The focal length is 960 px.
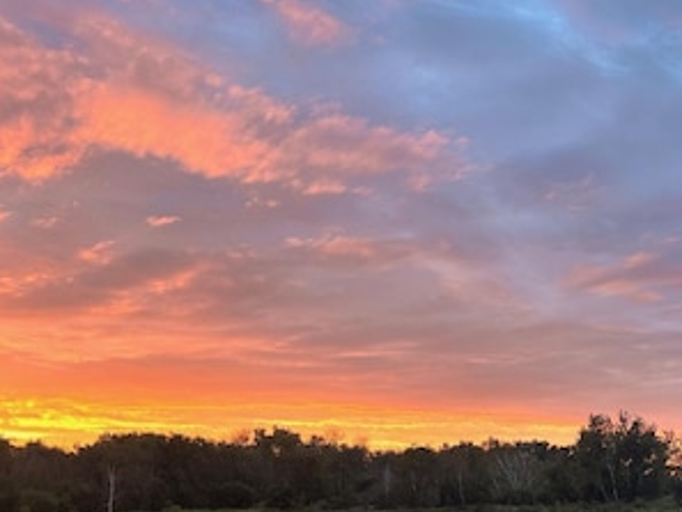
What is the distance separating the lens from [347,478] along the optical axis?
7670 cm

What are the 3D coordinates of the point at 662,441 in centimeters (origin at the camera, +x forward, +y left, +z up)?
(7323, -2565, -1484)

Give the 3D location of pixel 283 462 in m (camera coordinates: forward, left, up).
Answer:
(78.06, 4.60, -16.82)

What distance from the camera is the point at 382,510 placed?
7196cm

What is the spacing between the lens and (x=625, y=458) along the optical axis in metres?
71.2

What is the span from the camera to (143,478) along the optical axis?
7152 cm

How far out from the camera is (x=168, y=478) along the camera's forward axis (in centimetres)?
7391

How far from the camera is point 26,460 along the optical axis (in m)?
69.0

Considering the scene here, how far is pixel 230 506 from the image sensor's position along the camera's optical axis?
7172 cm

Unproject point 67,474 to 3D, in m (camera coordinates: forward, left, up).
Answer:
(70.04, 18.96, -15.53)

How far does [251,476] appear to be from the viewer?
75.3 meters

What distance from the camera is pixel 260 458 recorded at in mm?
78087
